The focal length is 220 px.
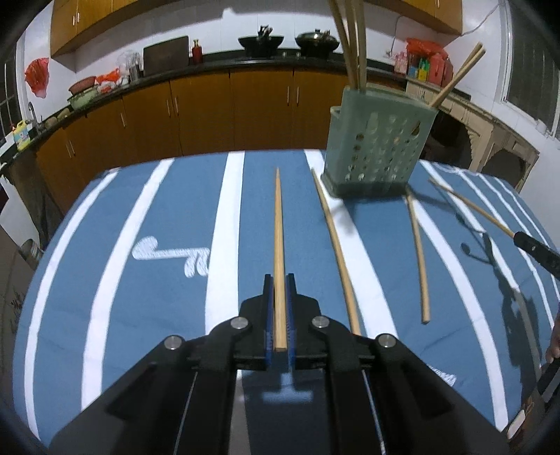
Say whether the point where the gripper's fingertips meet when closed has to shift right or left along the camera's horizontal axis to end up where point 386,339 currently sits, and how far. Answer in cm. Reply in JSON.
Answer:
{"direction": "right", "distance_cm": 4.1}

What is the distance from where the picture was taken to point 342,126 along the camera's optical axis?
21.3cm

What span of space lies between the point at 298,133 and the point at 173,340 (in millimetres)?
1486

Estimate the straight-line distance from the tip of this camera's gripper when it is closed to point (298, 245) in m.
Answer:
0.096

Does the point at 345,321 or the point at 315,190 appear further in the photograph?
the point at 315,190

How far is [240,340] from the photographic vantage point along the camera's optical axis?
0.242 ft

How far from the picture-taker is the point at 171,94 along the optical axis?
40.98 inches

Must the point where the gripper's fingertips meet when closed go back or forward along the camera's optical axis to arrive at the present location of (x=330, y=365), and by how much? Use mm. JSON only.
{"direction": "back", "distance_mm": 73}

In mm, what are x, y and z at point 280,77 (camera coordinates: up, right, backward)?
(911, 8, -1072)

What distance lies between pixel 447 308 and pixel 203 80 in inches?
57.15

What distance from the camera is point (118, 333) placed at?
0.140m

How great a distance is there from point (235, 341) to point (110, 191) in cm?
37.2

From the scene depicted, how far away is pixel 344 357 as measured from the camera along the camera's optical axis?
61 millimetres

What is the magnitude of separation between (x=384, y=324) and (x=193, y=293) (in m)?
0.175

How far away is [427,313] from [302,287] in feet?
0.420

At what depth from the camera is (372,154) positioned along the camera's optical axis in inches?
9.33

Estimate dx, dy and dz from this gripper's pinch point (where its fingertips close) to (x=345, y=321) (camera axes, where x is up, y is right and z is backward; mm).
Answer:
(-45, 56, -34)

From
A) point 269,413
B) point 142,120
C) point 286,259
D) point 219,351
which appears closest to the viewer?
point 219,351

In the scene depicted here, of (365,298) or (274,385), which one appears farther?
(365,298)

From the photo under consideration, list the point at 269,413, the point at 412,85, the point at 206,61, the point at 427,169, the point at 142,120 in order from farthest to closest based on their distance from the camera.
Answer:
the point at 206,61, the point at 142,120, the point at 412,85, the point at 427,169, the point at 269,413

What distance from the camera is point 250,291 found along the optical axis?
185mm

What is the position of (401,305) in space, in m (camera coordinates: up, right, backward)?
(-0.073, 0.116, -0.172)

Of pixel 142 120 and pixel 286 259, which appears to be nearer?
pixel 286 259

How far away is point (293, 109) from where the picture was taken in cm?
123.2

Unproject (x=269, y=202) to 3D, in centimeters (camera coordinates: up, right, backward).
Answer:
(3.2, -1.3, -27.0)

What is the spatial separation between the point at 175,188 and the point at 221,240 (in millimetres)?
135

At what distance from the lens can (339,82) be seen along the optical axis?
3.619 feet
